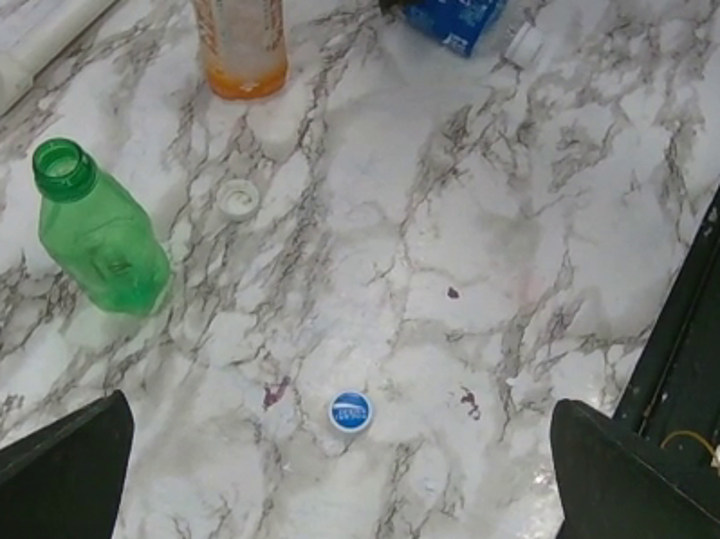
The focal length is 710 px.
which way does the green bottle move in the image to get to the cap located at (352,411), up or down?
down
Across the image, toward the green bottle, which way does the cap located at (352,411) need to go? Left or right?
left
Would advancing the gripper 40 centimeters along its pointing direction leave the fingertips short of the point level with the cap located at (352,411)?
nope
